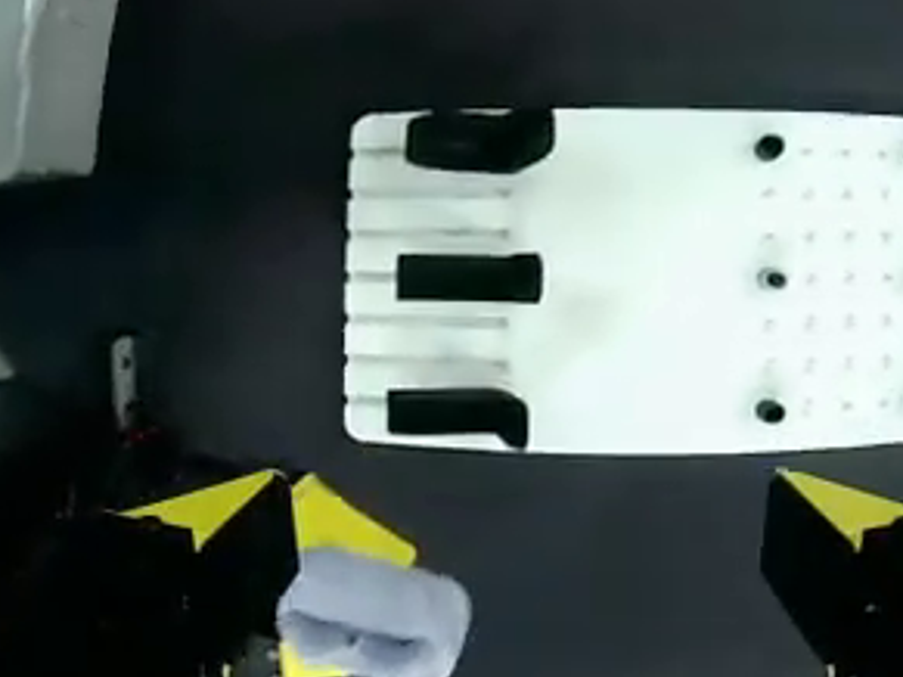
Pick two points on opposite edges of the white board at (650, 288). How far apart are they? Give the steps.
True size: about 15.8 cm
Edges: (650, 110), (650, 454)
Size in the image = 454 - 110 = 344 px
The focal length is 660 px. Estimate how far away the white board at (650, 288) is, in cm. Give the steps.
Depth = focal length * true size / size in the image = 660 * 15.8 / 344 = 30.3 cm
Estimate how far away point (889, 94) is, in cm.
29.2
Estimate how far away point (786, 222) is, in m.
0.289
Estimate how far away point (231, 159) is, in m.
0.324
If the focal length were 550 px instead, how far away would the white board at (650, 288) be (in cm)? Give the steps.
Depth = focal length * true size / size in the image = 550 * 15.8 / 344 = 25.3 cm
